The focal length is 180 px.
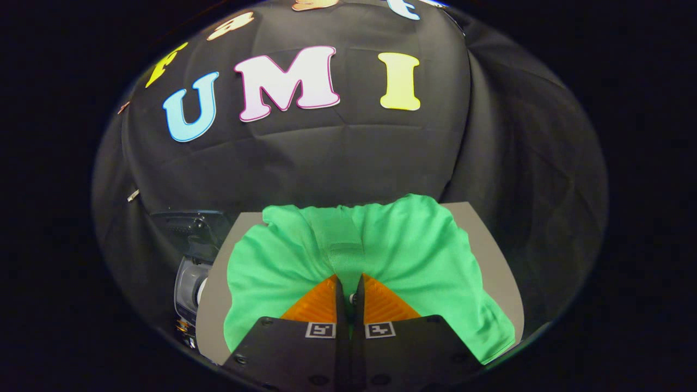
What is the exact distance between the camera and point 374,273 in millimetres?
143

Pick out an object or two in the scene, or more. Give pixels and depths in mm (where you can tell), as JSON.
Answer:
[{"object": "washing machine", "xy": [190, 282]}, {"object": "green garment", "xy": [414, 255], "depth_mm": 155}]

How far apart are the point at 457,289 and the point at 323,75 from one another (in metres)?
0.673

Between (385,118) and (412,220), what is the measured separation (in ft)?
1.755

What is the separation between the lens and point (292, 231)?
0.180 metres

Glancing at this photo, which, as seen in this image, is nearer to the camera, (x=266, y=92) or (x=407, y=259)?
(x=407, y=259)

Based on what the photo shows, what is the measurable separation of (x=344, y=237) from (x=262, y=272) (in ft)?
0.298

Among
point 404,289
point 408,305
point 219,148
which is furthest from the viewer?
point 219,148

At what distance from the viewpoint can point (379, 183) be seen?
0.751 metres

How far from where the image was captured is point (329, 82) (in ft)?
1.484

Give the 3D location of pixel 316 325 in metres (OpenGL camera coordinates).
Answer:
(-0.018, -0.069, -0.067)

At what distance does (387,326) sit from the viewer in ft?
0.212

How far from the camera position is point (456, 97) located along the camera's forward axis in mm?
493

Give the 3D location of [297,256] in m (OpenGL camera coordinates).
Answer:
(-0.053, -0.057, -0.157)

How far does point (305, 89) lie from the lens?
1.492 feet

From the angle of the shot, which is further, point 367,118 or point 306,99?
point 367,118

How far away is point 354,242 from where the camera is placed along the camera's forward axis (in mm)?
173

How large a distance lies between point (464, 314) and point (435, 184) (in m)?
0.790
